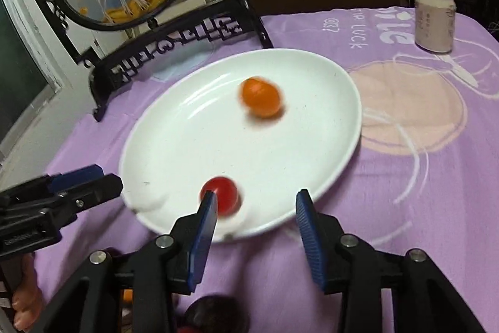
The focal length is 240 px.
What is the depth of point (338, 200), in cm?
17.4
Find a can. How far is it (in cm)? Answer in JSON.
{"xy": [435, 7], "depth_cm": 21.2}
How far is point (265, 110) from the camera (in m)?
0.232
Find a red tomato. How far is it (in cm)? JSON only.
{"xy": [226, 191], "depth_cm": 17.7}
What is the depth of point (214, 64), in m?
0.322
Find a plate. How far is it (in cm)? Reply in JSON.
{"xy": [196, 134], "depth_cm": 27.3}
